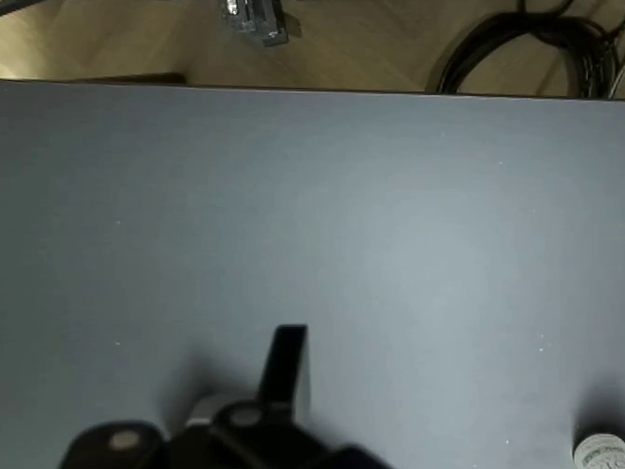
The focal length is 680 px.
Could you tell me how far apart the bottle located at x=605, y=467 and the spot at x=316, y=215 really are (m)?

0.322

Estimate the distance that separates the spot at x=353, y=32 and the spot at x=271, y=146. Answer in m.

0.760

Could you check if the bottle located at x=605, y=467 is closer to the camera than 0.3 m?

No.

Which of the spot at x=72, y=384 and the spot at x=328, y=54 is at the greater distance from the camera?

spot at x=328, y=54

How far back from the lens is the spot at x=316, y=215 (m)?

0.573

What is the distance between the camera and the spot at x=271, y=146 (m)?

0.563

